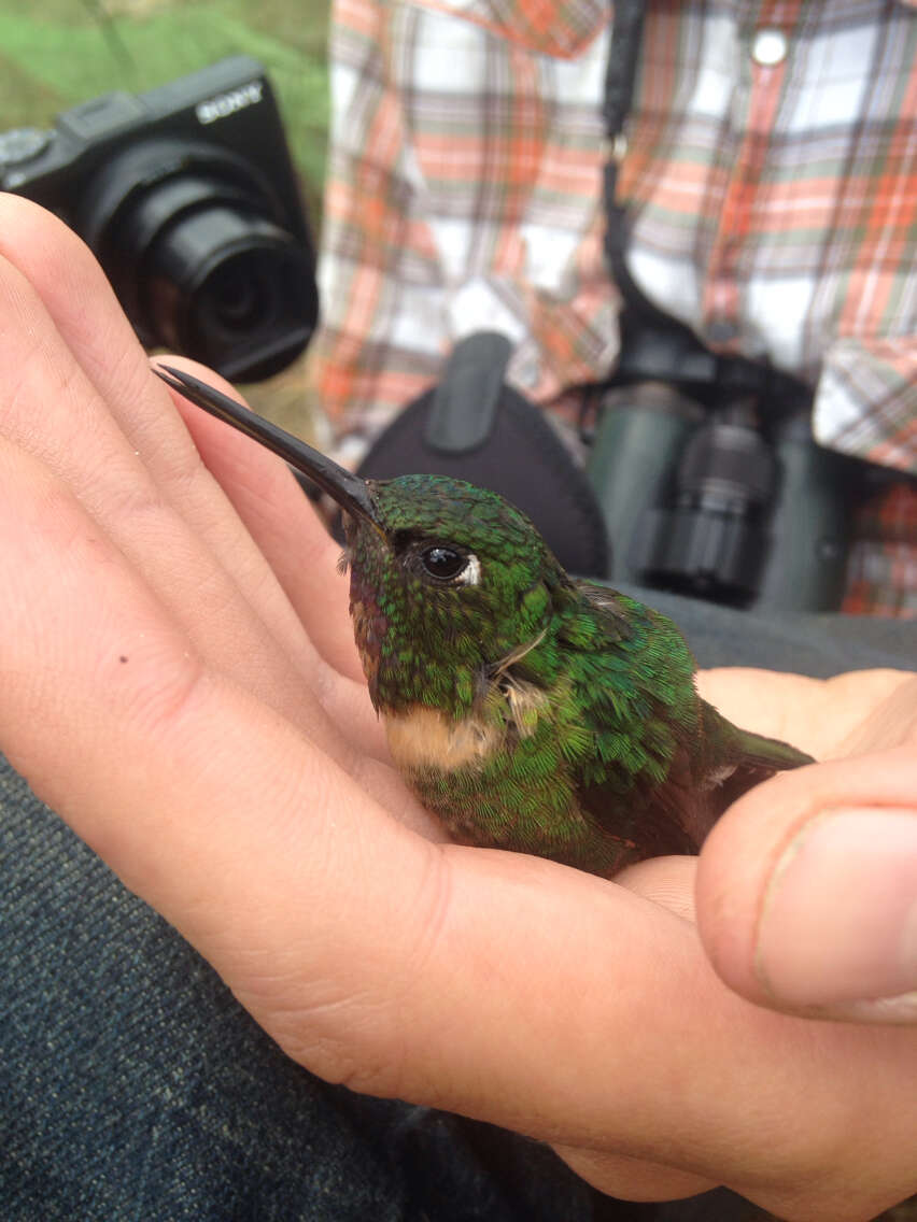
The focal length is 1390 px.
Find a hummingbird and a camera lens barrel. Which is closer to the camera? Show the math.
Hummingbird: at (519, 675), depth ≈ 18.4 cm
Camera lens barrel: at (202, 255), depth ≈ 24.0 cm
Depths: 18.4 < 24.0
Closer to the camera: hummingbird
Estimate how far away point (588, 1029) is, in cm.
14.9
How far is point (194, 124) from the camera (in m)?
0.260
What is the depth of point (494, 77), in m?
0.316
